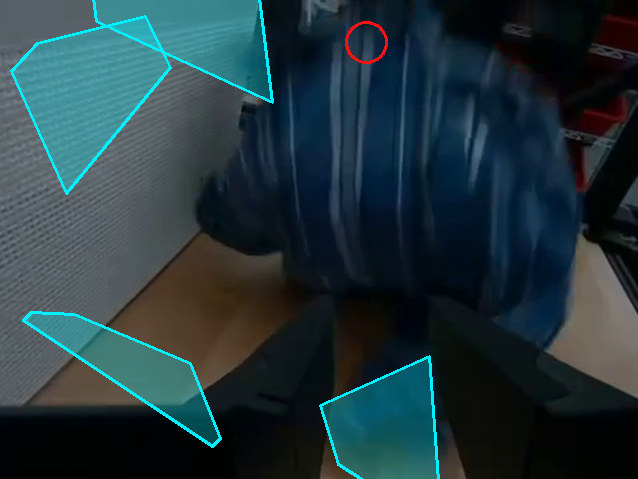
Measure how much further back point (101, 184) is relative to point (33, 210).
0.043 meters

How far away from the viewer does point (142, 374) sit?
0.288 meters

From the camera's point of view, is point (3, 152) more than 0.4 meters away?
no

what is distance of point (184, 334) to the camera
0.322 meters

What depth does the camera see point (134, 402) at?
0.271 meters

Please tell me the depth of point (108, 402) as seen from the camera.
0.269 meters

